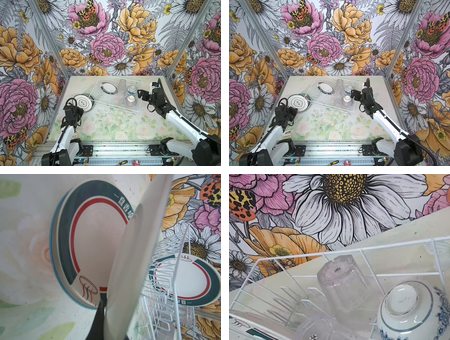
Query: What depth would a depth sensor at the camera report for the blue-patterned bowl at 415,320, in meters? Return JSON.
Result: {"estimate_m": 0.245}
Query: Need to know the nearer one: the point at 329,271 or the point at 430,200. Return JSON.
Result: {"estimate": "point at 329,271"}
Query: So how far is the blue-patterned bowl at 415,320 from the point at 406,202, in meters? Return JSON.
Result: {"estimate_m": 0.308}
Query: how much further is the point at 271,289 than the point at 421,335 from the cam
In meters, please. Return JSON.
Result: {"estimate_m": 0.421}
Query: dist the point at 271,289 to the point at 430,200, in meters? Return JSON.
Result: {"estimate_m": 0.481}
Query: How far into the scene is the point at 435,268, counting from the camera, in meters? Return JSON.
Result: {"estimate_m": 0.366}
